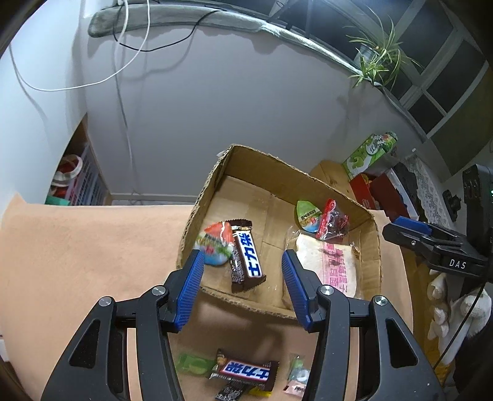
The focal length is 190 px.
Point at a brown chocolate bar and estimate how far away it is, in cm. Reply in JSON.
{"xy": [247, 276], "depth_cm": 18.5}
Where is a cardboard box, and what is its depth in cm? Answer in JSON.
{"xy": [249, 184], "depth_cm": 26.9}
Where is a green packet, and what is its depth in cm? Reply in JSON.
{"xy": [196, 364], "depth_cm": 14.4}
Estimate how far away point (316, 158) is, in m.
0.81
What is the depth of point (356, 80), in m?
0.43
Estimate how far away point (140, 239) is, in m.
0.19
